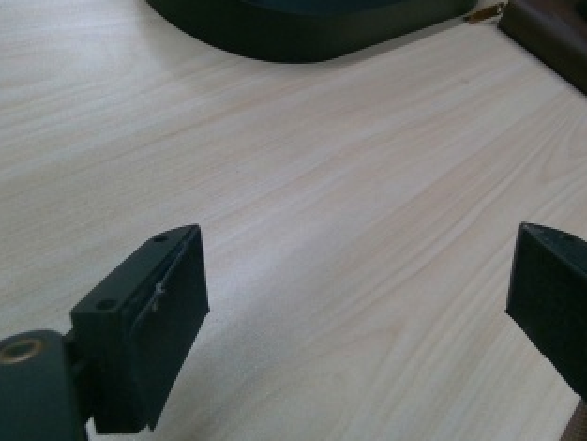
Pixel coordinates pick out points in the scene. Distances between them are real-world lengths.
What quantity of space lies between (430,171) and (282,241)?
9.3cm

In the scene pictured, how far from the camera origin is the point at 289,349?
0.142 m

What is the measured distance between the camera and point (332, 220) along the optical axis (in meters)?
0.175

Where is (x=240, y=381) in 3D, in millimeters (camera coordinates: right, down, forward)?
(-17, 52, 133)

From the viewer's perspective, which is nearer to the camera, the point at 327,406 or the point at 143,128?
the point at 327,406

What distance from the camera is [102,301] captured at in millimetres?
68

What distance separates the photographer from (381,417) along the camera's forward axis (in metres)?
0.137

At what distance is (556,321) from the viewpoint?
76 mm

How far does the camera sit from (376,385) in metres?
0.142

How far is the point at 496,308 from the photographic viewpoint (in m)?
0.171

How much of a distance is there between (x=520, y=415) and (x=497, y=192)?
0.111m

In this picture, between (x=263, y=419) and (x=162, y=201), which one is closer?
(x=263, y=419)

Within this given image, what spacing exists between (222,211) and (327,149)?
6.3 cm

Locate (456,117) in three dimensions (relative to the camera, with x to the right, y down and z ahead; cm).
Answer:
(9.7, -6.2, 23.7)

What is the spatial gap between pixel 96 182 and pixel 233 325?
0.246 ft

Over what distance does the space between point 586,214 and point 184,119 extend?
8.70 inches

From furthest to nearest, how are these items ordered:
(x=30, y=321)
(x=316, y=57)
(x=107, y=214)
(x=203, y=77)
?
1. (x=316, y=57)
2. (x=203, y=77)
3. (x=107, y=214)
4. (x=30, y=321)

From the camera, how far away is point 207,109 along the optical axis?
0.191 meters

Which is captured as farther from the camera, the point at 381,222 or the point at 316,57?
the point at 316,57

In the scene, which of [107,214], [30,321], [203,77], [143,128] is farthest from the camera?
[203,77]

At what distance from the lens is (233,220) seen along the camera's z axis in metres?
0.163

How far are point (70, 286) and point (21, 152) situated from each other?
0.190 ft

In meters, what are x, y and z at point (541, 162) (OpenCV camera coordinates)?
(0.149, -0.035, 0.235)
